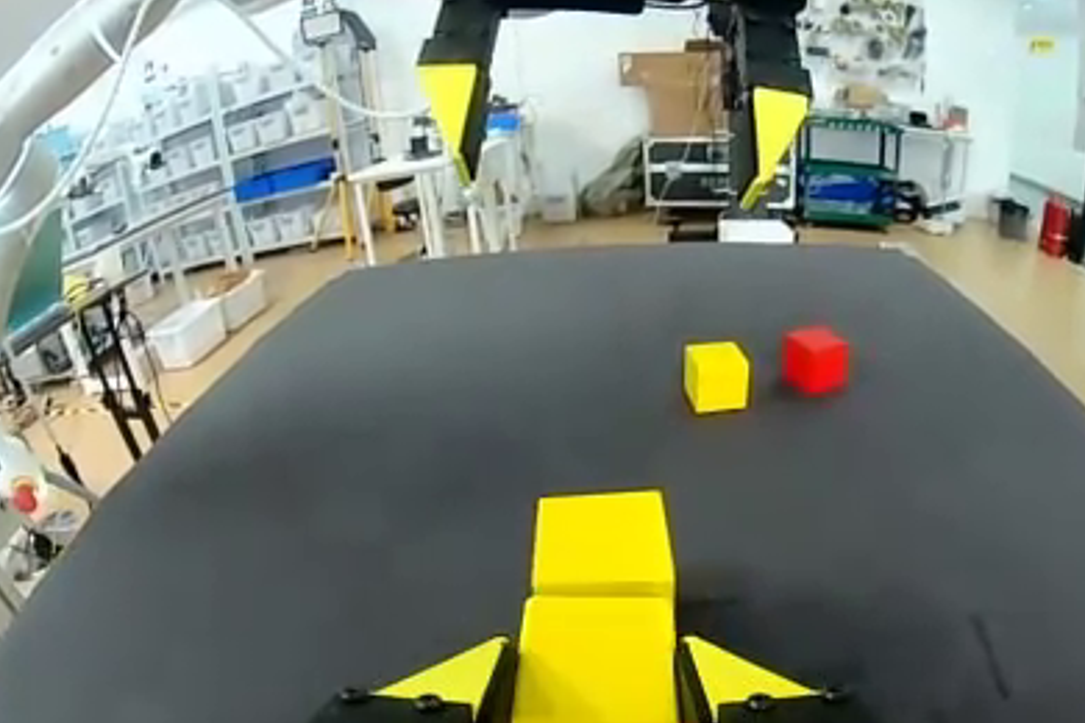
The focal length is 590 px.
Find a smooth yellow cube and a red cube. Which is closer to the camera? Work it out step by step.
Smooth yellow cube: at (602, 543), depth ≈ 12.6 cm
Red cube: at (816, 357), depth ≈ 33.9 cm
Depths: 12.6 < 33.9
Closer to the camera: smooth yellow cube
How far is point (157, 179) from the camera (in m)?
3.534
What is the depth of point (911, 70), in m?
3.485
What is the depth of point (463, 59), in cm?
15.7
